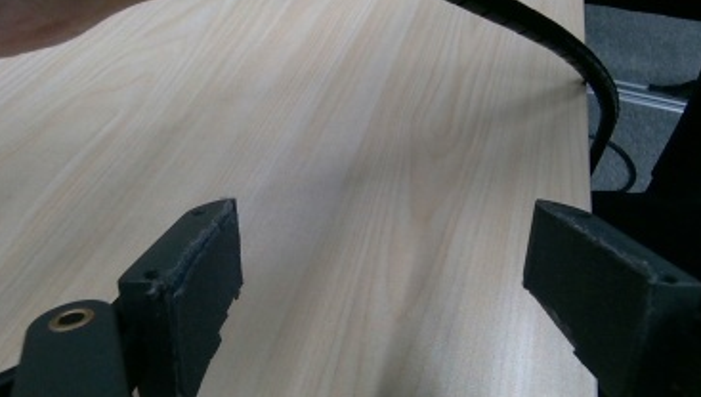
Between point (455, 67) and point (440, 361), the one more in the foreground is point (440, 361).
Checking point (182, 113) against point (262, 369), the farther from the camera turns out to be point (182, 113).
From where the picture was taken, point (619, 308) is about 7.1 cm away.
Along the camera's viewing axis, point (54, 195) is 18.0 cm out.
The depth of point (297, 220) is 17.5 cm.
